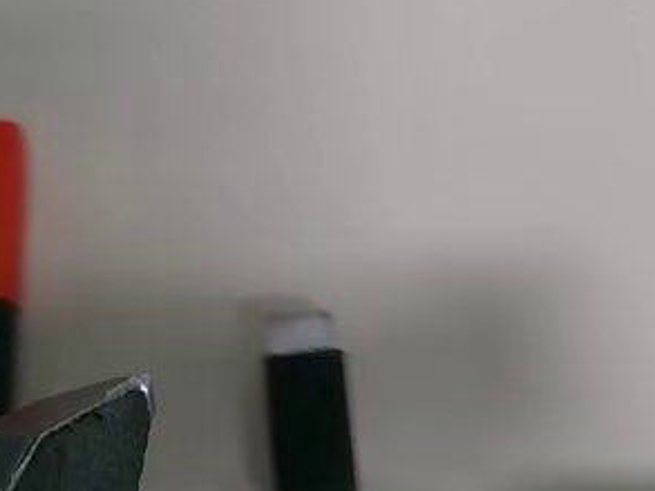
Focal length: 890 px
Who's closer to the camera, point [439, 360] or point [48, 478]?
Point [48, 478].

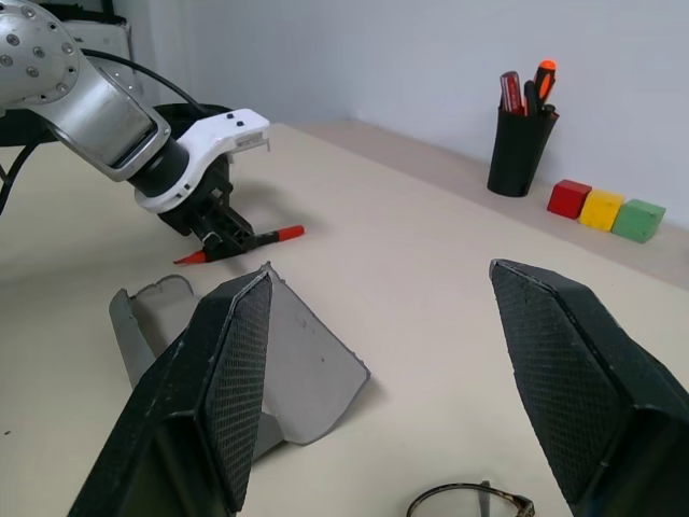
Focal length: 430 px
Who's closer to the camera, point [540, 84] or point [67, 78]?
Point [67, 78].

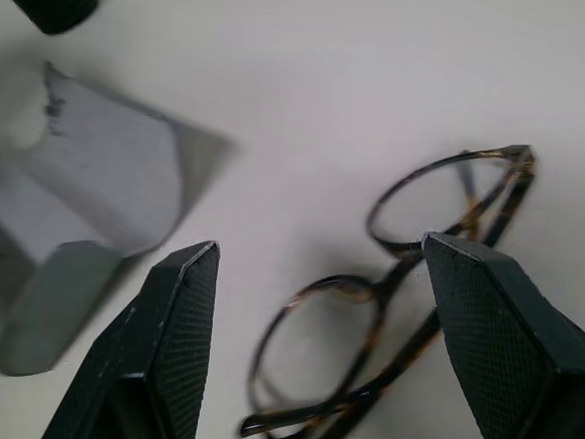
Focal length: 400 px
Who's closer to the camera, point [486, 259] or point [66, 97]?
Point [486, 259].

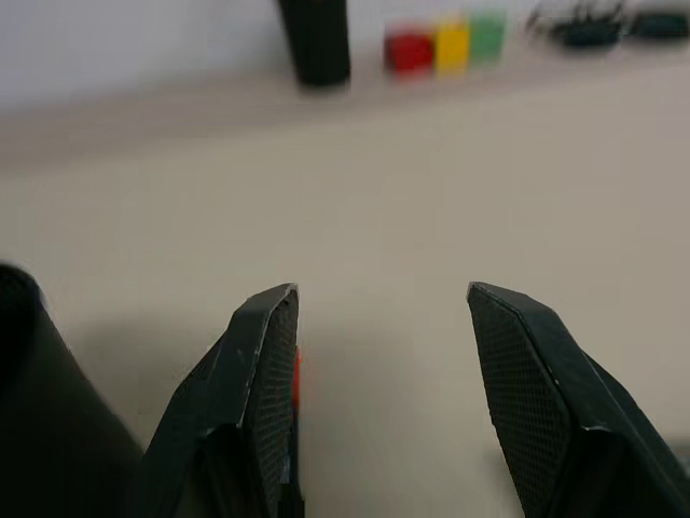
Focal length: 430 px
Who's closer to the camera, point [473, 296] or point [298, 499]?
Point [473, 296].

